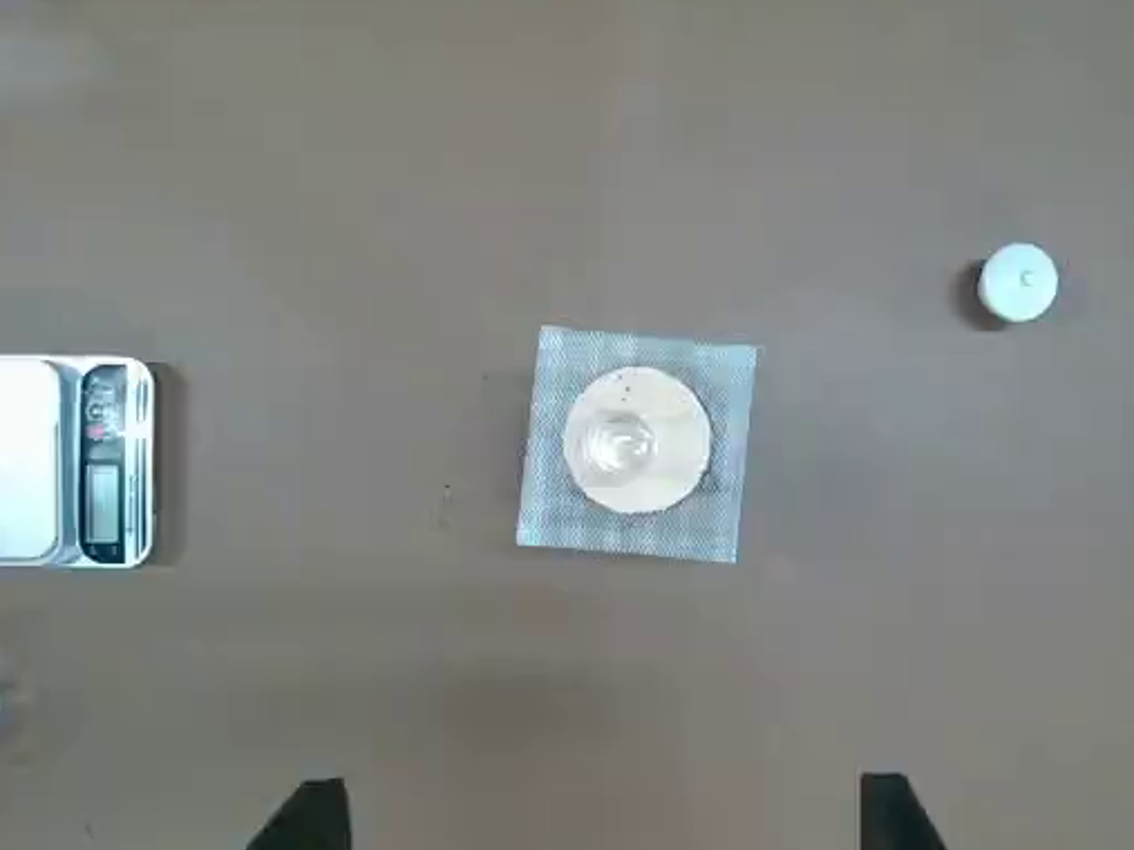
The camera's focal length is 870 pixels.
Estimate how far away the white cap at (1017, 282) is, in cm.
58.4
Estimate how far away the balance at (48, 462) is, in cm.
59.8
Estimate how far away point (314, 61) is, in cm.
62.1
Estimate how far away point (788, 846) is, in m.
0.623
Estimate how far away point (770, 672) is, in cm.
62.3
